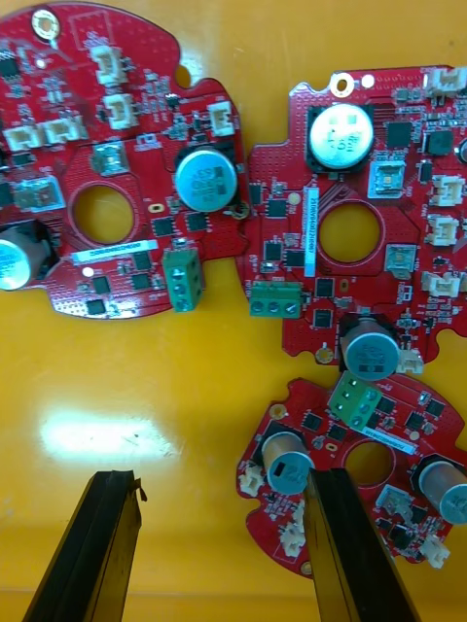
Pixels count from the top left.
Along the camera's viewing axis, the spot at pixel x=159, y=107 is 0.105 metres out.
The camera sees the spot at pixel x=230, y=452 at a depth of 0.154 metres.
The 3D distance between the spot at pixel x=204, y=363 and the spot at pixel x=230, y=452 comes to 0.041 metres.
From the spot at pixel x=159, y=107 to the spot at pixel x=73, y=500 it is 0.158 metres.
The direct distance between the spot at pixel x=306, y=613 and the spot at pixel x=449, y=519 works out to 0.091 metres.
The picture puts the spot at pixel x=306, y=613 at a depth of 0.175 metres.
